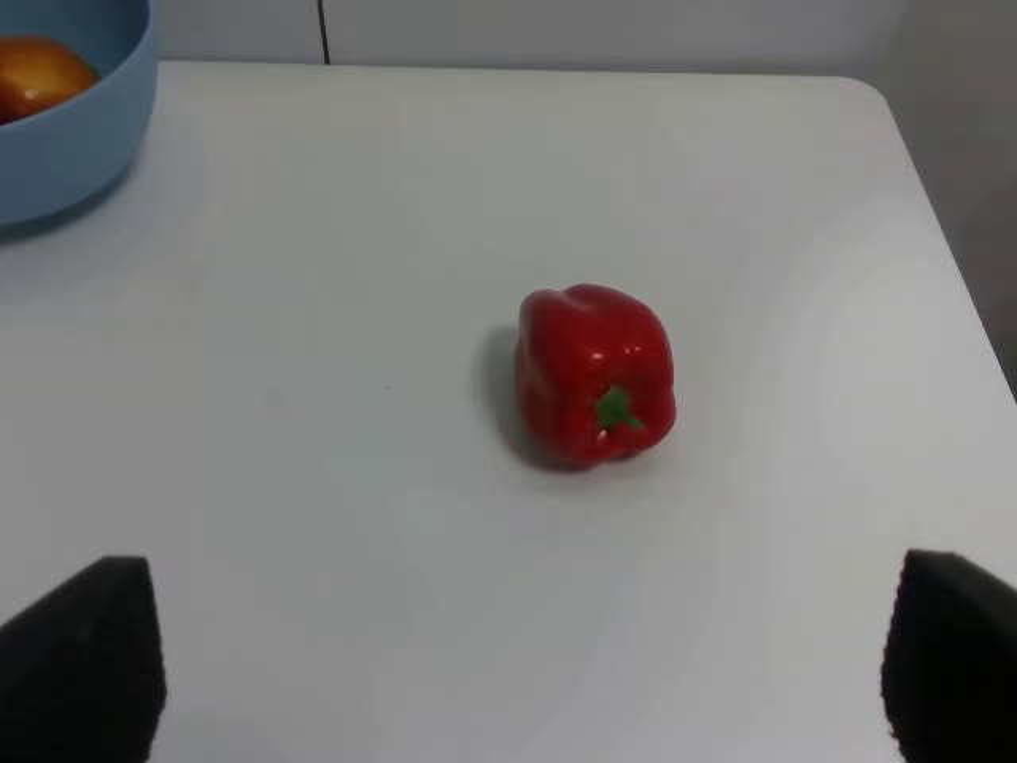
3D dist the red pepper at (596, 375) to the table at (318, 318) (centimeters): 16.9
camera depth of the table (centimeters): 51.0
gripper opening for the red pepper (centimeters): 7.2
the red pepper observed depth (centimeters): 42.0
